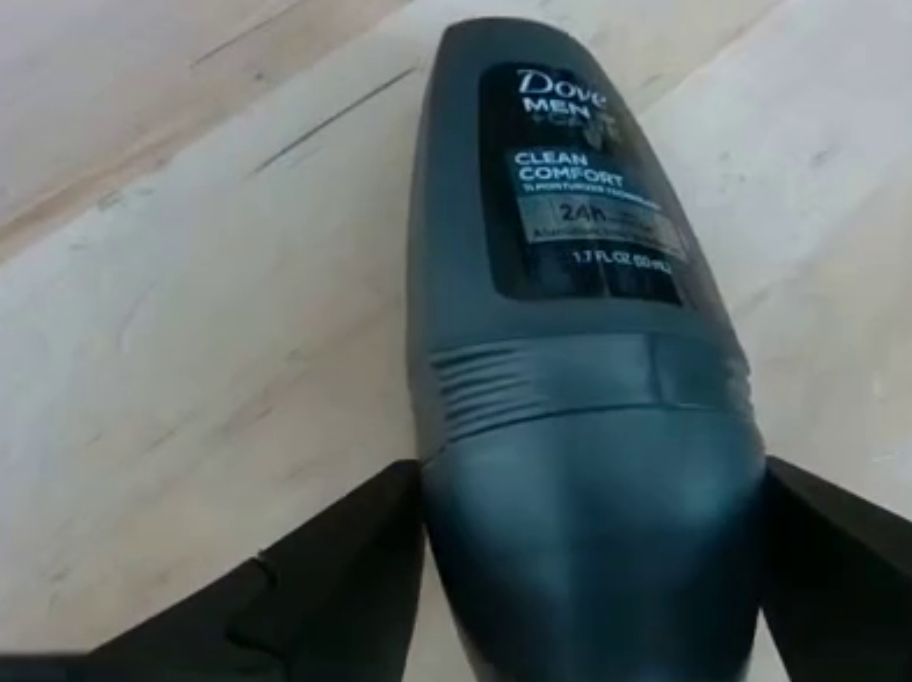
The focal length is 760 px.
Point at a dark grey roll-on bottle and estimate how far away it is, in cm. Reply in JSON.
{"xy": [590, 356], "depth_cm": 8.8}
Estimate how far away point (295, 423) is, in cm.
12.3
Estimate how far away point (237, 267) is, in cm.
12.8
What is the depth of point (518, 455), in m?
0.087
